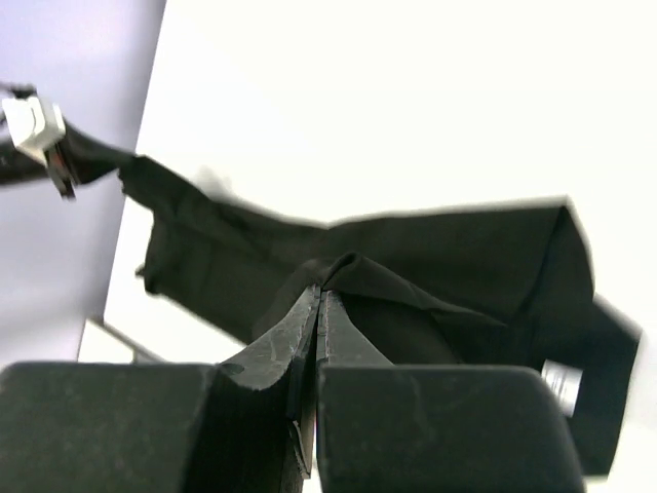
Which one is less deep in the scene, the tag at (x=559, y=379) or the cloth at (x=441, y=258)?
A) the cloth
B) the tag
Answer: B) the tag
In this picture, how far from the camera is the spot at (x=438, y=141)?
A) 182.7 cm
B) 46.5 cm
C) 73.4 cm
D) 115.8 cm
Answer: B) 46.5 cm
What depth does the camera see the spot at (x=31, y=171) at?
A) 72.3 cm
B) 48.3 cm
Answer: B) 48.3 cm
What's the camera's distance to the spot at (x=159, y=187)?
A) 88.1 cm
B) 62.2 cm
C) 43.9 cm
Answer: B) 62.2 cm
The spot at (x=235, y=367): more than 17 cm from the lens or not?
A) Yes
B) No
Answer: B) No
